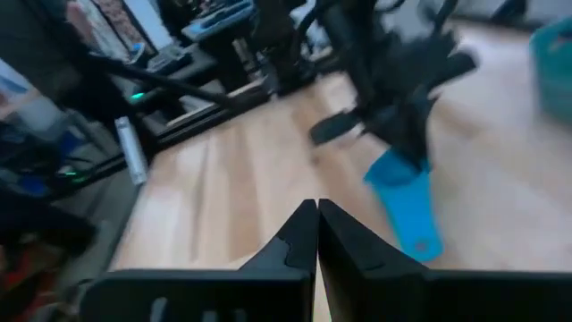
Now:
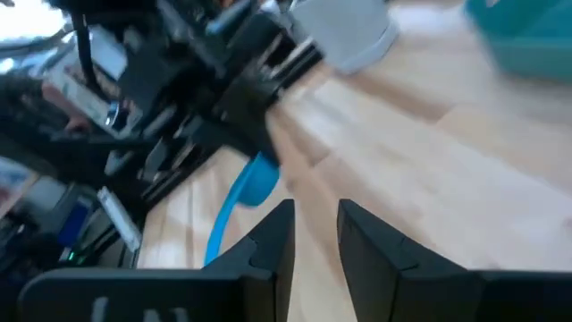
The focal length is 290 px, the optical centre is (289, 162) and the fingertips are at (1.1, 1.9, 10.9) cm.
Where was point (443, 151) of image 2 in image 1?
[474, 164]
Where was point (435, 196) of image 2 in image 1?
[462, 203]
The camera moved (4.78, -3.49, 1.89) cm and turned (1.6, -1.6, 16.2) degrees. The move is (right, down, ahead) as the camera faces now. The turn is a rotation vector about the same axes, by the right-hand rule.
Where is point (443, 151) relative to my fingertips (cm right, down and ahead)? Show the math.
Match in image 1: (474, 164)
Lens distortion: small
Without the rotation = (474, 164) rotated by (-1.6, 1.6, -16.2) degrees = (479, 118)
Shift in x = 479 - 443 = 36 px
Pixels from centre = 479 - 289 = 190 px
Depth = (focal length · move right - pixels from centre · move ahead) / shift = (290 · 4.78 - 190 · 1.89) / 36 = (1386.2 - 359.1) / 36 = 1027.1 / 36 = 28.5 cm
Right of the camera ≈ 15.3 cm
Down from the camera ≈ -1.1 cm
Offset = (right, down, depth) - fingertips = (15.3, -1.1, 28.5) - (1.1, 1.9, 10.9) = (14.2, -3.0, 17.6) cm
Between the fingers? no
